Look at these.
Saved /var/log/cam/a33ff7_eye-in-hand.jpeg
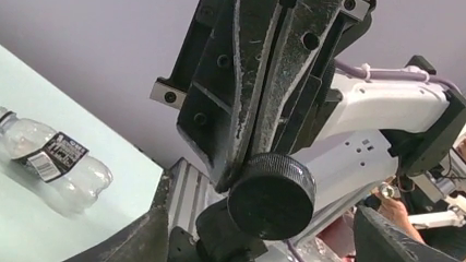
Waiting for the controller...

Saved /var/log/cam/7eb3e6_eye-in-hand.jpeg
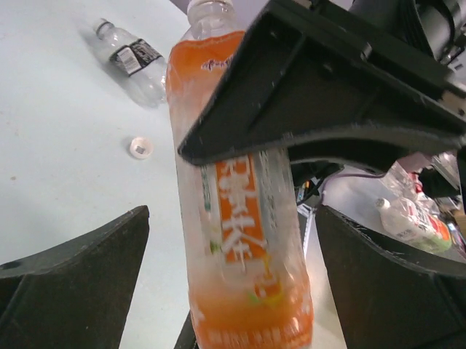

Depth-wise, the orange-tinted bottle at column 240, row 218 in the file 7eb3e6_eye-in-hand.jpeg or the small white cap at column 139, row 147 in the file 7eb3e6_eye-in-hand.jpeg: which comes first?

the orange-tinted bottle

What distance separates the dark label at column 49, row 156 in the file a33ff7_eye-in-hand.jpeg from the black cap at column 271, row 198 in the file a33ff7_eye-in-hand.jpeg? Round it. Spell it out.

forty-three centimetres

